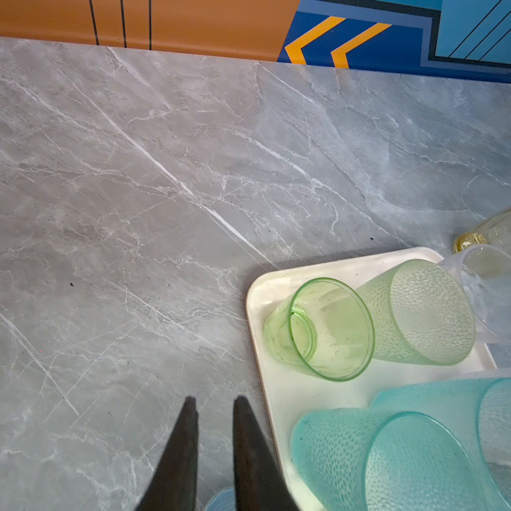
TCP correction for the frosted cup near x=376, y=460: right: 9.0 centimetres; down: 8.2 centimetres
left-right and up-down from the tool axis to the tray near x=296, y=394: right: 7.9 centimetres; down: 15.2 centimetres
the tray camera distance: 27.6 centimetres
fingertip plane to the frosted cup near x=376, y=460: 3.2 centimetres
